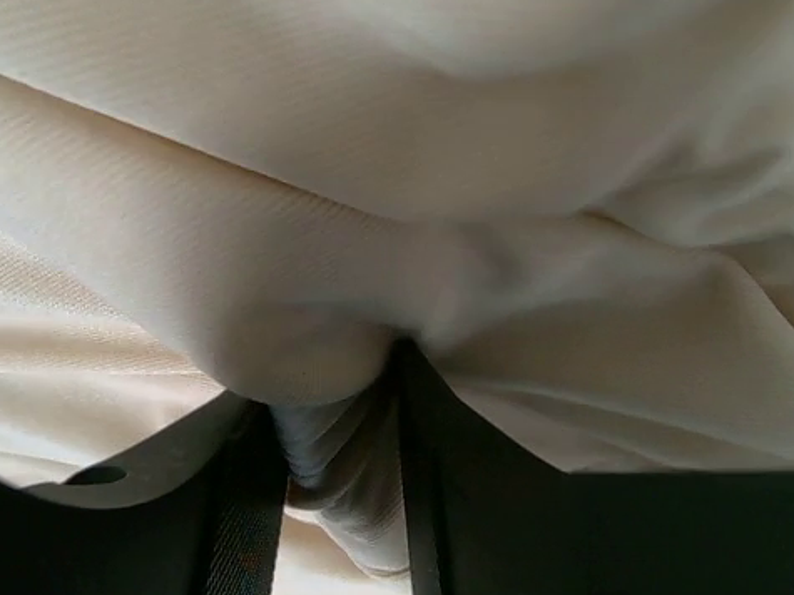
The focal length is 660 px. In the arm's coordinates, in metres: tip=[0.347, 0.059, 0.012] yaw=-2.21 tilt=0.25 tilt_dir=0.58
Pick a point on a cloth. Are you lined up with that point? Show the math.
Cloth: pixel (191, 132)
Going straight down, the gripper lands at: (347, 353)
Offset right in the picture ~ -0.029 m
Offset up in the picture ~ 0.054 m
Picture right, in the arm's axes = (cos(yaw), sin(yaw)) = (cos(-2.21), sin(-2.21)) = (-0.597, -0.803)
Picture up, in the arm's axes = (-sin(yaw), cos(yaw)) = (0.803, -0.597)
Move = offset right * picture right + offset up * picture up = -0.029 * (-0.597, -0.803) + 0.054 * (0.803, -0.597) = (0.061, -0.009) m
New position = tip + move = (0.347, 0.059) + (0.061, -0.009) = (0.408, 0.050) m
Length of the move = sqrt(0.061**2 + (-0.009)**2) = 0.062 m
Lined up (within 0.02 m)? 0.062 >= 0.02, so no
